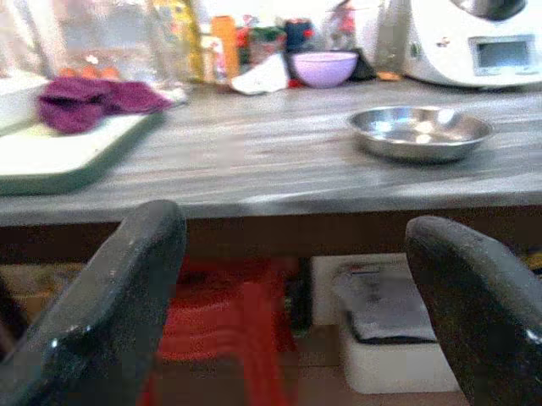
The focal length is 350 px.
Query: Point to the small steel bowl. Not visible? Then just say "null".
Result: (420, 131)
